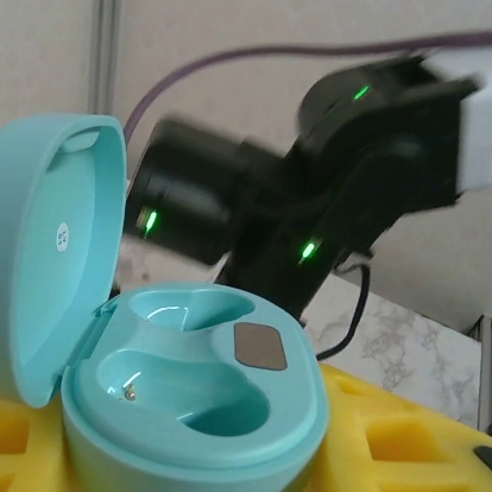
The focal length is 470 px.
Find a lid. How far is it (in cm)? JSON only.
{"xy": [16, 354], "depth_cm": 6.5}
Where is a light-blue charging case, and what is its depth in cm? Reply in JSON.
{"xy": [189, 382], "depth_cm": 7.9}
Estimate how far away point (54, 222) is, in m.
0.088
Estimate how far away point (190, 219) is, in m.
0.235
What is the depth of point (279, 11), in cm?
65.6
